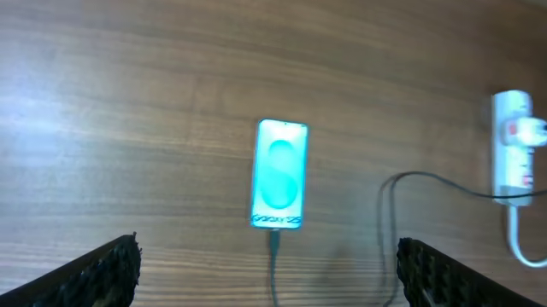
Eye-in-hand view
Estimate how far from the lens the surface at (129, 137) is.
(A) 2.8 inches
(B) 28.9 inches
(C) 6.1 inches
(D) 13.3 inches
D
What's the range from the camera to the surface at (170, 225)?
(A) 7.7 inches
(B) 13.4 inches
B
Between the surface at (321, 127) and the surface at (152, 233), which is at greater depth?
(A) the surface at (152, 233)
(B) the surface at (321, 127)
B
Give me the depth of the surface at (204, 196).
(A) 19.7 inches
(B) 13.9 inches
B
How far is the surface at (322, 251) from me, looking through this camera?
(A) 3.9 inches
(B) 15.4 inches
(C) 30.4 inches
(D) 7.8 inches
B
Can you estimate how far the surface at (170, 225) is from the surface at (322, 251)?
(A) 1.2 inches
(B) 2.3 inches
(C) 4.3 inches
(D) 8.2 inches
D
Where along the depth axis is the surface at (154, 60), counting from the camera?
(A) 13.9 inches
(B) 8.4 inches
A
